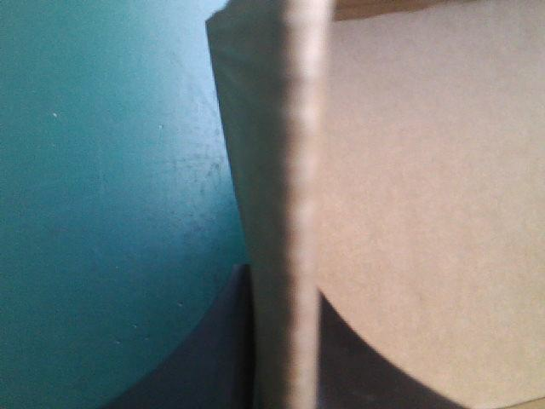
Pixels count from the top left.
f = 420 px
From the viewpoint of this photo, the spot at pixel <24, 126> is 270 millimetres away.
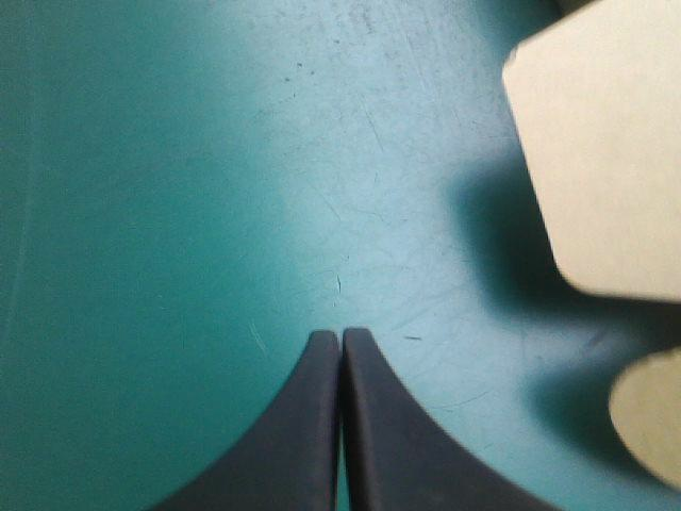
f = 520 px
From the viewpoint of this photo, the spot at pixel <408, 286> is 298 millimetres away.
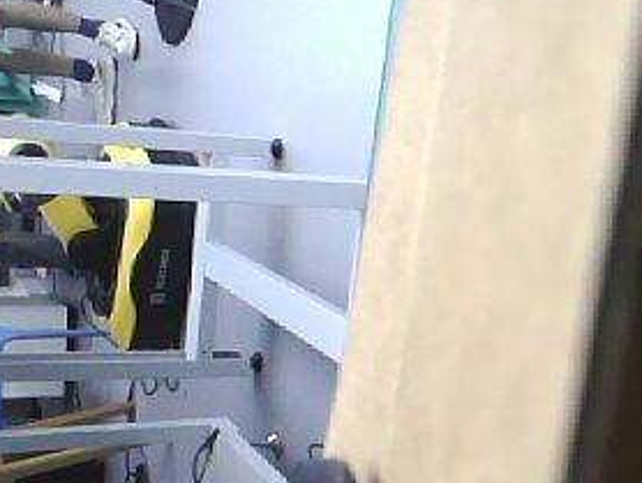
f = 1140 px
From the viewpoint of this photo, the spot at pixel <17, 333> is 3688 millimetres away.
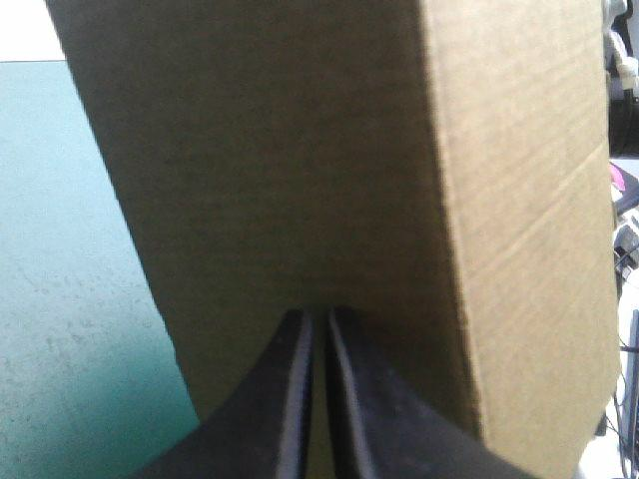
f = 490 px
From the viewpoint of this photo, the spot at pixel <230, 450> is 64 millimetres away.
